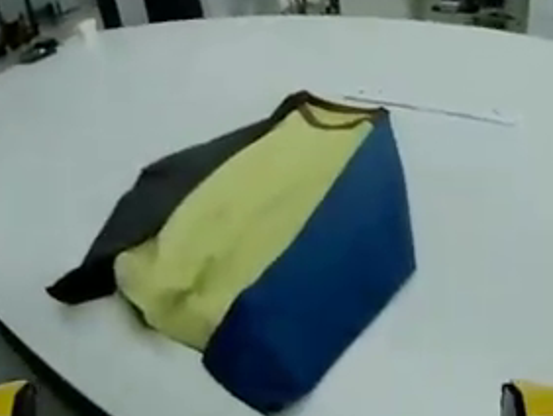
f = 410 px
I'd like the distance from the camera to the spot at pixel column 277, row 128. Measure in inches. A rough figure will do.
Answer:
Roughly 23in from the viewpoint.
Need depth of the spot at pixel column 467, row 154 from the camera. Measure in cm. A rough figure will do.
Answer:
About 49cm from the camera.
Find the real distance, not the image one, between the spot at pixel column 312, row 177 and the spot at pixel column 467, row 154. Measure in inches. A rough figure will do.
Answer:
~8in
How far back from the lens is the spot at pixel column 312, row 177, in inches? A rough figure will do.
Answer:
19in, roughly.
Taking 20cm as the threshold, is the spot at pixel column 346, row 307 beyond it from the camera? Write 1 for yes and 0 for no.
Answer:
1
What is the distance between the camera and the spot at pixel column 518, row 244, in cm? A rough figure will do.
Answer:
Close to 35cm.
